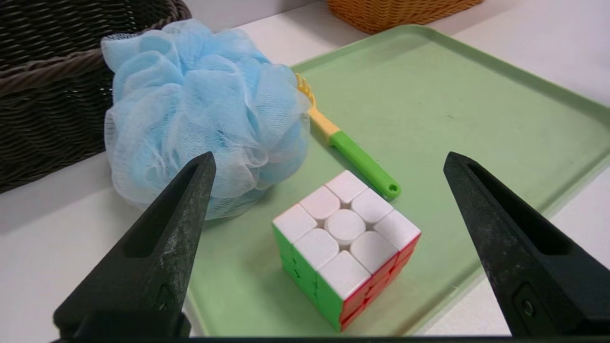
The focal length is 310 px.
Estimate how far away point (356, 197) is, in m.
0.17
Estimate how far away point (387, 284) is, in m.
0.18
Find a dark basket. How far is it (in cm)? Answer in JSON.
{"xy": [47, 95], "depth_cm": 20.6}
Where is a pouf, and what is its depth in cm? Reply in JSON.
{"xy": [200, 109], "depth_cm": 16.7}
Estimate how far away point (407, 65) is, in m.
0.35
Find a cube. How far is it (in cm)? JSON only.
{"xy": [345, 247], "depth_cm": 15.2}
